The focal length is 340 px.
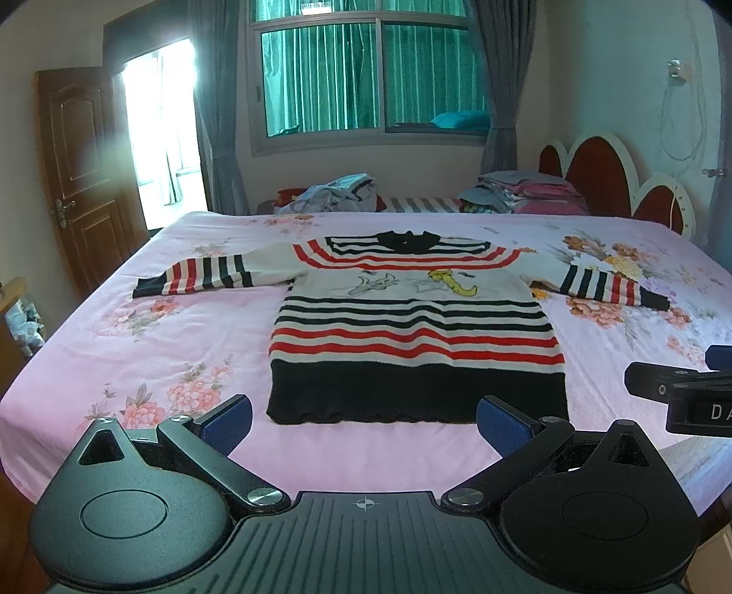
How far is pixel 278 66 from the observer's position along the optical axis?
1846 mm

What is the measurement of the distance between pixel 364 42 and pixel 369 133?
2.353 ft

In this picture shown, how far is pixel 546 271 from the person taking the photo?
0.667 metres

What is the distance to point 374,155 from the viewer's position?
6.884 ft

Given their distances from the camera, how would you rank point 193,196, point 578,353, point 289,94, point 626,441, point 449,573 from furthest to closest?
point 193,196 → point 289,94 → point 578,353 → point 626,441 → point 449,573

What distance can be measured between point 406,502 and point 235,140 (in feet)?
7.932

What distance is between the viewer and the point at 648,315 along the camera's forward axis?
52.6 centimetres

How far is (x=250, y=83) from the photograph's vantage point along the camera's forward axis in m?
1.791

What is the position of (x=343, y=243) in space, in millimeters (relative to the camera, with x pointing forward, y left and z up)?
(789, 44, 172)

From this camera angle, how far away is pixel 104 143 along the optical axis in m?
1.722

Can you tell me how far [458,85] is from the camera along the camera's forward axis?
6.722 ft

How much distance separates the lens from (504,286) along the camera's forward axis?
633 millimetres

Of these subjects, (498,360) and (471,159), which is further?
(471,159)

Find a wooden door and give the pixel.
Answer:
(77, 173)

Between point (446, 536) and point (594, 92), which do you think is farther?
point (594, 92)

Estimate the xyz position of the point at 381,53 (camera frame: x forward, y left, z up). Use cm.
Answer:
(177.8, -13.3, 176.2)

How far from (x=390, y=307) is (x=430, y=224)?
1.429 ft

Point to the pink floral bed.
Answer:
[151,347]

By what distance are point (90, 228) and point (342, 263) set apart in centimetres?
218.5

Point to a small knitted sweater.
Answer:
[414,320]
